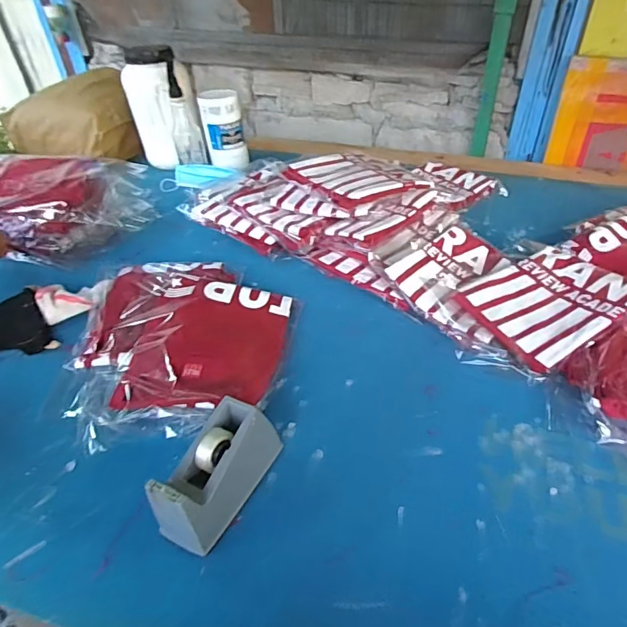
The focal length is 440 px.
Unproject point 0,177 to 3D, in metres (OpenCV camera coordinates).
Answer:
(-0.601, -0.258, 0.937)

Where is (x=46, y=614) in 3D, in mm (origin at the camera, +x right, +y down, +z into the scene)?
(-234, 267, 394)

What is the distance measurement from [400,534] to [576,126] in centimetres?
121.2

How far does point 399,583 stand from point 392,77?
134.0 centimetres

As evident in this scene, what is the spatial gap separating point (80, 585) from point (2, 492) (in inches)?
5.58

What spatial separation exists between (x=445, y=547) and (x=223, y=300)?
0.457 metres

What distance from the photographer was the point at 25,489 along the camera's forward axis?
18.92 inches

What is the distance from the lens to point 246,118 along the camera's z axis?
154.3 centimetres

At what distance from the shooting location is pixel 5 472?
1.628 feet

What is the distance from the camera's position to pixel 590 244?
73.6 cm

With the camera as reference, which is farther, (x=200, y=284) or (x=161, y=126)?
(x=161, y=126)

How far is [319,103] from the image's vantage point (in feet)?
4.750

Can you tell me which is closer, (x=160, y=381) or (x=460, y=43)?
(x=160, y=381)

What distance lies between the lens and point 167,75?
1.064m

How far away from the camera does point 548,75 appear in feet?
3.907

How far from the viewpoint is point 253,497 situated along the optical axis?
46.7 cm

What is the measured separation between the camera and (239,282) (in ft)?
2.521

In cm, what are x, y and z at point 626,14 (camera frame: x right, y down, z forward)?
(74.1, -70.0, 104.0)

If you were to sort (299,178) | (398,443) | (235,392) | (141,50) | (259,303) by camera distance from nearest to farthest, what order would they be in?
(398,443)
(235,392)
(259,303)
(299,178)
(141,50)

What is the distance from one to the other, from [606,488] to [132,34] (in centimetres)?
182.4

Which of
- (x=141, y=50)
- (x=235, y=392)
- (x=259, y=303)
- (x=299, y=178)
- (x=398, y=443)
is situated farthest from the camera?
(x=141, y=50)

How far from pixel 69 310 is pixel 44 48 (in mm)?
1630

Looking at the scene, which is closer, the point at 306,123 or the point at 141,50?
the point at 141,50
